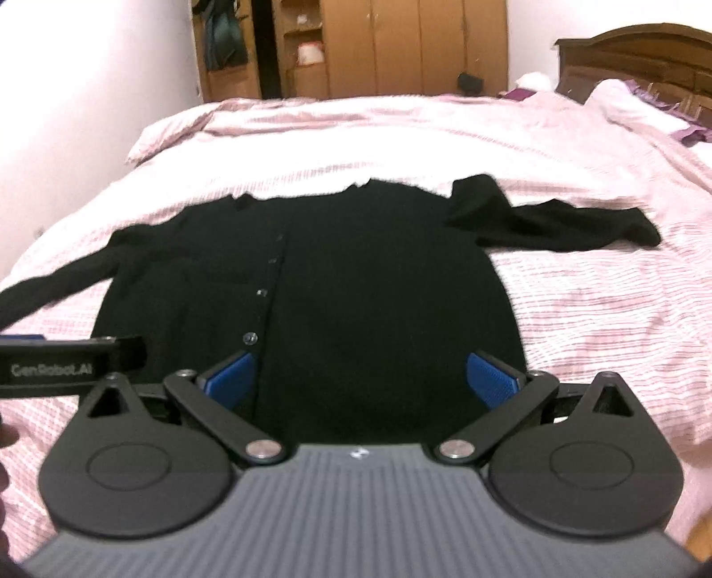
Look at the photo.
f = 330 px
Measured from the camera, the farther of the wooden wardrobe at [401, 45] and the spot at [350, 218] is the wooden wardrobe at [401, 45].
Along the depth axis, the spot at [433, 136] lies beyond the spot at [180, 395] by 693 millimetres.
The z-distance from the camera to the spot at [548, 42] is 1690 millimetres.
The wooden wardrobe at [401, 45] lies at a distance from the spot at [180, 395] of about 3058 millimetres.
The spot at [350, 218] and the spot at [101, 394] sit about 367 millimetres from each other.
